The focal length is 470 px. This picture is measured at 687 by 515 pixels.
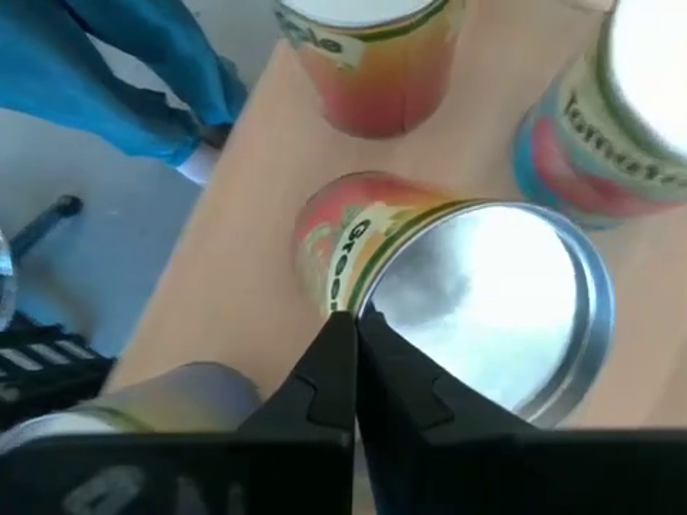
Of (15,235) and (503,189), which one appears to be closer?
(503,189)

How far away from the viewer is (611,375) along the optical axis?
34.1 centimetres

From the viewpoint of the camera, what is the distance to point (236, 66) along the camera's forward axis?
1.297m

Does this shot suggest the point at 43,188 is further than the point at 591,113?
Yes

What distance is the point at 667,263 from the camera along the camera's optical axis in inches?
13.45

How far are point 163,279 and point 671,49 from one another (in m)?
0.213

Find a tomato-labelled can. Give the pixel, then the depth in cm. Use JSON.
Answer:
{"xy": [661, 116], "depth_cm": 11.8}

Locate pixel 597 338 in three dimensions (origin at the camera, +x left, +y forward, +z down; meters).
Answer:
(-0.072, 0.136, 0.023)

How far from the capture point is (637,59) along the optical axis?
0.120 m

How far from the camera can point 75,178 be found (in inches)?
52.29

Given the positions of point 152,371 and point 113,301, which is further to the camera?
point 113,301

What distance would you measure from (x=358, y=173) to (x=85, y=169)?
1.364 m

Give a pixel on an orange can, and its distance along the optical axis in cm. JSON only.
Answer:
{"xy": [369, 57], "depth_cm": 14.6}

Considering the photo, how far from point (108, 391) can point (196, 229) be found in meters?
0.094

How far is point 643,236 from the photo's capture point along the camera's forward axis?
0.207 meters

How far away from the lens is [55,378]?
0.465 metres

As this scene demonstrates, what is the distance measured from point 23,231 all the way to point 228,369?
1.356m

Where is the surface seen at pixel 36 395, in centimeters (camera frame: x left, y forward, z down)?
(29.0, 42.5, 13.1)

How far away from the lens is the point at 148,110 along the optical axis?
3.135 feet
